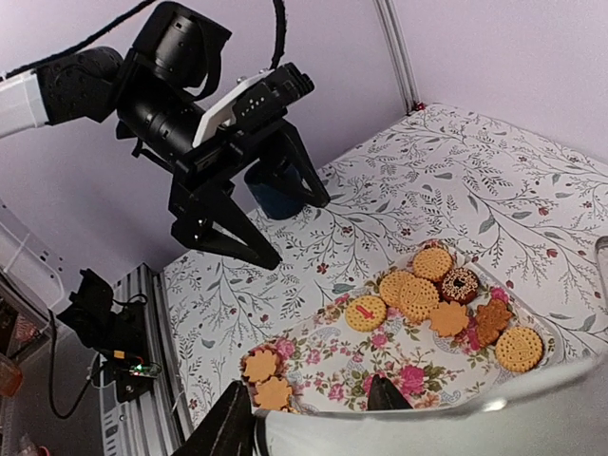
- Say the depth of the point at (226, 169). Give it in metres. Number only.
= 0.250
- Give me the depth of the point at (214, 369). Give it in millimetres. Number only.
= 382
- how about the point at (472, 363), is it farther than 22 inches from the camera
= Nope
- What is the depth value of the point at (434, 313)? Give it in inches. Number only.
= 12.3
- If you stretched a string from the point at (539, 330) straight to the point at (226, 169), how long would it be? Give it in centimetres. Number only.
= 32.9
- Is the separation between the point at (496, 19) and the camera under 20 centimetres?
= Nope
